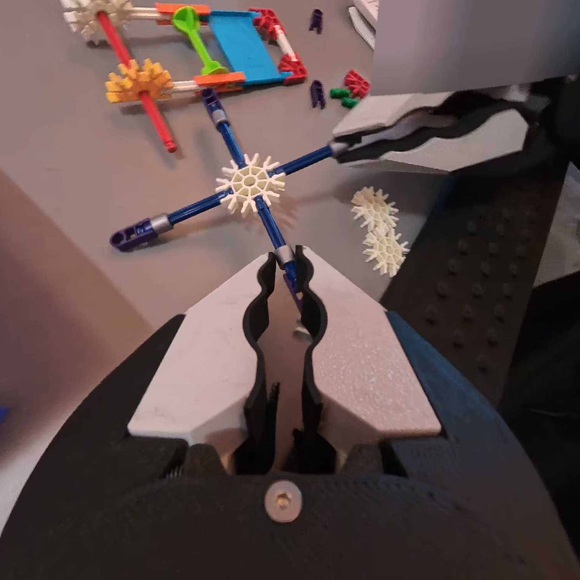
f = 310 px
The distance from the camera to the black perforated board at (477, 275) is 8.8 in.
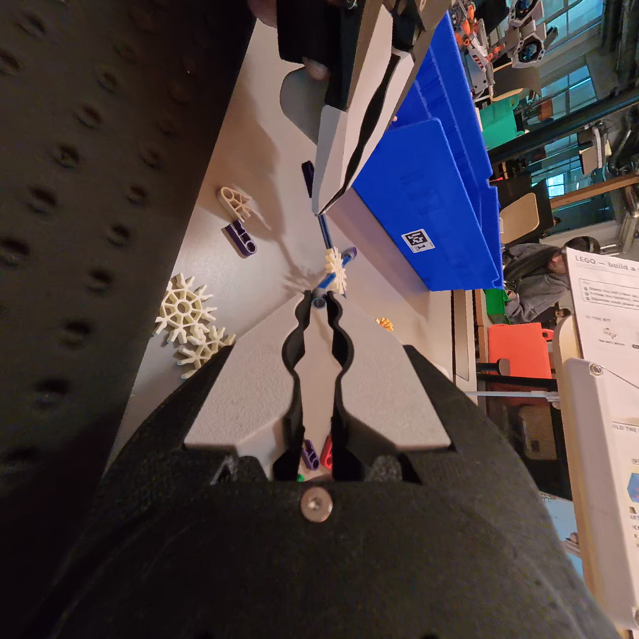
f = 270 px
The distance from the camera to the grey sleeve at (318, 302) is 5.8 in.
